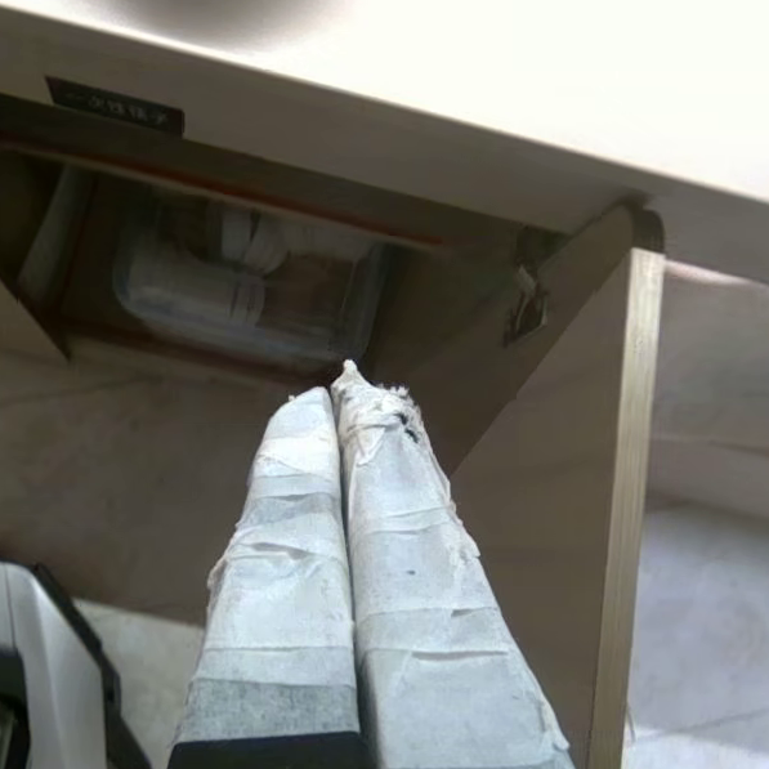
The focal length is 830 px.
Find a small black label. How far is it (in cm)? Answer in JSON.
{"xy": [90, 99], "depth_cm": 40.4}
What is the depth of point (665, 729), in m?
1.276
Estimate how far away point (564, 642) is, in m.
0.394
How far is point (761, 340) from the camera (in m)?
0.715
